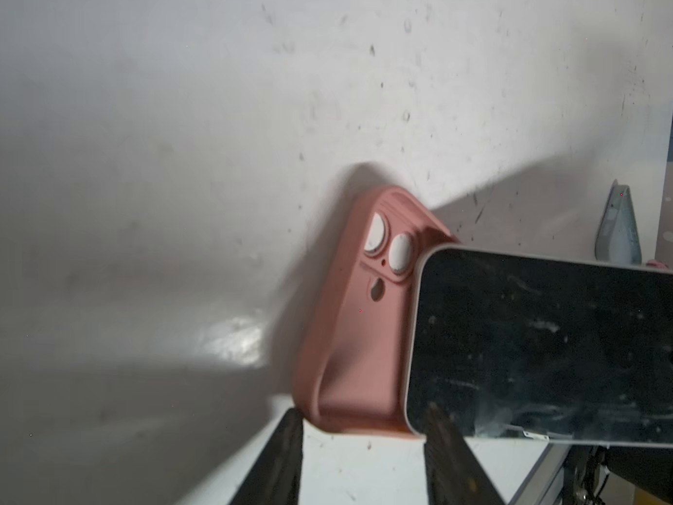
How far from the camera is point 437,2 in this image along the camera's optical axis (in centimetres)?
11.5

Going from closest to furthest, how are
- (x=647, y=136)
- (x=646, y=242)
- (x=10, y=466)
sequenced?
(x=10, y=466) → (x=647, y=136) → (x=646, y=242)

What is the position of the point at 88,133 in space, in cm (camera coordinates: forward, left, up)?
(6.7, 4.8, 2.2)

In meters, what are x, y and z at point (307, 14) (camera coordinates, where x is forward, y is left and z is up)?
(0.087, 0.008, 0.061)

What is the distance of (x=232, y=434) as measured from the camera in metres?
0.10

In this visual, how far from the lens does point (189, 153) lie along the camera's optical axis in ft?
0.26

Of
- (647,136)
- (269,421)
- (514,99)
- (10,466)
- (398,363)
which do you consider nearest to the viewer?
(10,466)

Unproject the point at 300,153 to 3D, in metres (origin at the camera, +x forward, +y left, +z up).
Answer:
(0.093, 0.010, 0.027)

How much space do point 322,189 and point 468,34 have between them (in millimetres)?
94

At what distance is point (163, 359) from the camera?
0.08 m

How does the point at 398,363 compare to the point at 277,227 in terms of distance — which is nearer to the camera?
the point at 277,227

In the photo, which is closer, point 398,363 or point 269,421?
point 269,421

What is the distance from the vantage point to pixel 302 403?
10.4 centimetres

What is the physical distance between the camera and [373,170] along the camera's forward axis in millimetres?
111

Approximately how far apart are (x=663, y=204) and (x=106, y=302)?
0.72m

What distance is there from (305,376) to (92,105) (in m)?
0.08

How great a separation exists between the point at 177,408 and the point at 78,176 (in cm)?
5.5

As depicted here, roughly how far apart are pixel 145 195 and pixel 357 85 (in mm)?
66

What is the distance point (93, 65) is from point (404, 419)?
0.434 feet

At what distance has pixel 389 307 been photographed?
0.395 ft

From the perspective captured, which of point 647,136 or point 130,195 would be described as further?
point 647,136

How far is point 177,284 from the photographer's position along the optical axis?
83 millimetres

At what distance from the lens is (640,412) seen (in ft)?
0.43
